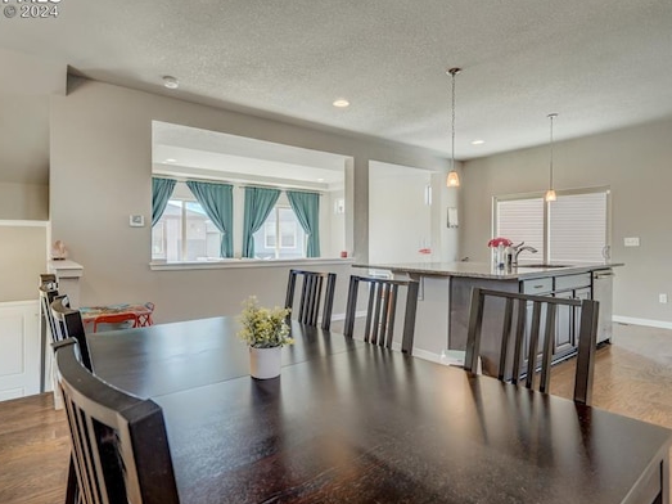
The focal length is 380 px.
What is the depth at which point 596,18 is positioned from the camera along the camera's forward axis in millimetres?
2693

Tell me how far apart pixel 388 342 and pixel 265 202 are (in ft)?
23.9

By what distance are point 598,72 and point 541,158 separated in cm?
302

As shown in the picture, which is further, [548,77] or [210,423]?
[548,77]

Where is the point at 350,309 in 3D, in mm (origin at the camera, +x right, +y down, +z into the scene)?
(65, 285, 1930)

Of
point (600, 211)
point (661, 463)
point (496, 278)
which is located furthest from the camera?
point (600, 211)

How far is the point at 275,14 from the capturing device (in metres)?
2.49

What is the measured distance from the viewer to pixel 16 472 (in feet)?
6.04

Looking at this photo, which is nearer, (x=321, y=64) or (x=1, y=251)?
(x=321, y=64)

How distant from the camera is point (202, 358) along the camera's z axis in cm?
149

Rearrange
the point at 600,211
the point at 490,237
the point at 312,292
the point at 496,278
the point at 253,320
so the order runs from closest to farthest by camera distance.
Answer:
the point at 253,320, the point at 312,292, the point at 496,278, the point at 600,211, the point at 490,237

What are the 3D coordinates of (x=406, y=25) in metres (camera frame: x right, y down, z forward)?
(0.48, -1.57, 2.67)

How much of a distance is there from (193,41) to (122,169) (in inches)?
59.8

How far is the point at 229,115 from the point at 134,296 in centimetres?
226

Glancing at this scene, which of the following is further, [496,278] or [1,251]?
[1,251]

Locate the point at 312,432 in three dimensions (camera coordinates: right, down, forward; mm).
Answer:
(-58, 435, 930)

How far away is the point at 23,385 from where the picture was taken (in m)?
4.93

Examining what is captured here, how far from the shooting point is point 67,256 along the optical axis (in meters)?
3.29

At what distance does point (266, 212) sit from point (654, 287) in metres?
6.80

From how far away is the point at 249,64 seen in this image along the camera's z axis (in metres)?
3.21

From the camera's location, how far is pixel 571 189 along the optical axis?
6.12 meters

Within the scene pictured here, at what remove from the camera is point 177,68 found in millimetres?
3231

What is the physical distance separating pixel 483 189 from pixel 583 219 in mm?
1683
